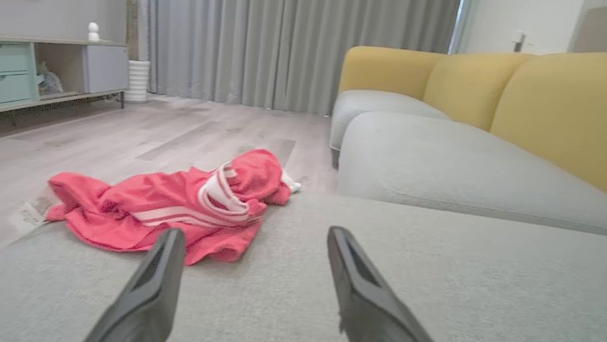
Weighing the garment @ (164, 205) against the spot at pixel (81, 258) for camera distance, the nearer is the spot at pixel (81, 258).
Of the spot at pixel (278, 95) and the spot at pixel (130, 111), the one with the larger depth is the spot at pixel (278, 95).
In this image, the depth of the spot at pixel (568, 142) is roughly 116.1 centimetres.
